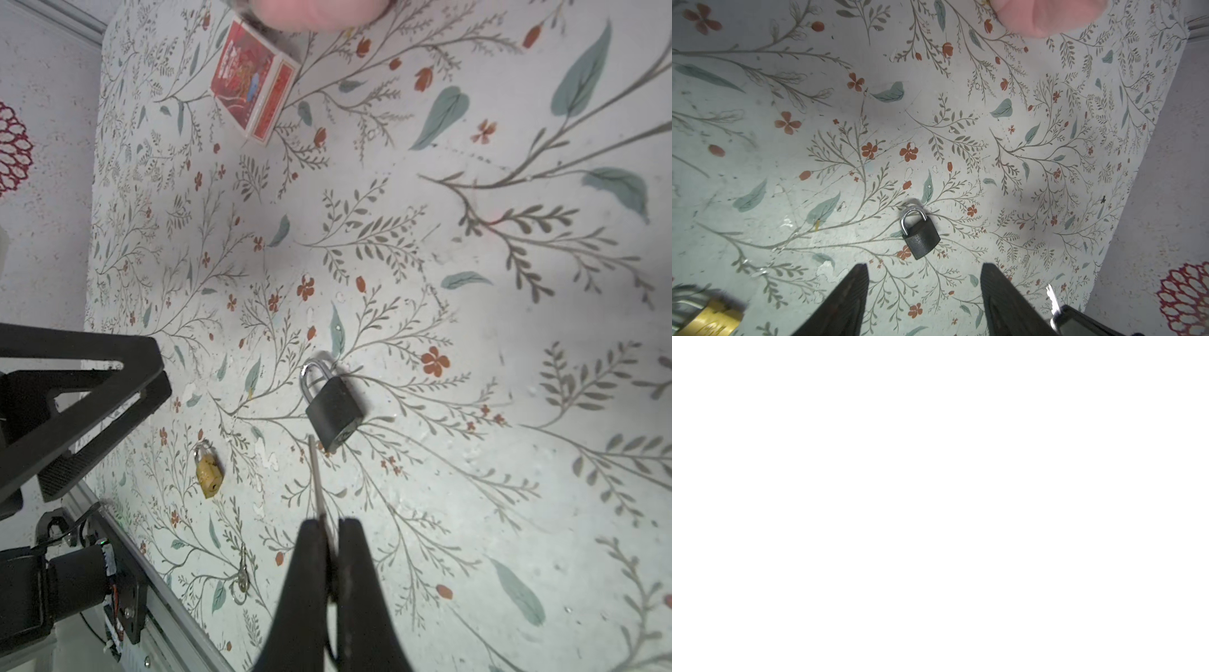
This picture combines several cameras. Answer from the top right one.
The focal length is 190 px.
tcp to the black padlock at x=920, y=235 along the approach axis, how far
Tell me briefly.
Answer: The gripper's remaining advance to be level with the black padlock at x=920, y=235 is 73 millimeters.
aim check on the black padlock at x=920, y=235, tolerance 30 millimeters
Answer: no
